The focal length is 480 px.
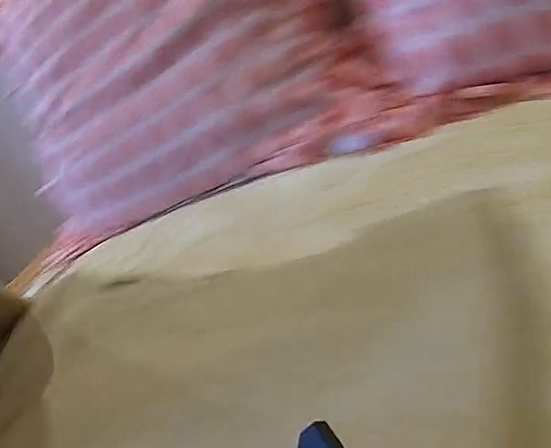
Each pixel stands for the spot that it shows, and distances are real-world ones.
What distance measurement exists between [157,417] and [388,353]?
0.117 m

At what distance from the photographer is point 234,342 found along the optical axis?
248mm

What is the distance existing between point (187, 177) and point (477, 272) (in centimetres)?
36.2

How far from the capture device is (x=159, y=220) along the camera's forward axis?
1.713 ft

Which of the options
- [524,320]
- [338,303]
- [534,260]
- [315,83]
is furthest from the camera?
[315,83]

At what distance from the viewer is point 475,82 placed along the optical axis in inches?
14.76

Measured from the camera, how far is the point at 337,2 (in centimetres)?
49.9

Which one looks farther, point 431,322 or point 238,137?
point 238,137

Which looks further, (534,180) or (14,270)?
(14,270)

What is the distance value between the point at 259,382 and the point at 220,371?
29 mm

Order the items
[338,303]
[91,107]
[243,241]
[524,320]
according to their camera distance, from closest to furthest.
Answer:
[524,320] < [338,303] < [243,241] < [91,107]

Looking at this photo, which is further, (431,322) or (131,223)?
(131,223)

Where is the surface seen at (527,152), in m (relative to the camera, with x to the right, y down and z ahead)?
(0.167, -0.052, 0.281)

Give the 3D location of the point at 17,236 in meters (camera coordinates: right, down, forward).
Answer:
(-0.502, 0.013, 0.848)

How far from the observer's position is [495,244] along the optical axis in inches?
8.52

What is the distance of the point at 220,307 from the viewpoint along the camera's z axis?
0.287 meters

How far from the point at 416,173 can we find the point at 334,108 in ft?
0.480

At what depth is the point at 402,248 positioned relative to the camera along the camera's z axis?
251 millimetres

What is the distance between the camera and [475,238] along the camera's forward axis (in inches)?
8.98

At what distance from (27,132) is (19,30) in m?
0.220

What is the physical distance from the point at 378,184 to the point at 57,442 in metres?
0.269

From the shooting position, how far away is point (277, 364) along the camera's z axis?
21.8 centimetres

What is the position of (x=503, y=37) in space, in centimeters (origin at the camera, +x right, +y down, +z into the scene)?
(19.6, -15.6, 34.4)
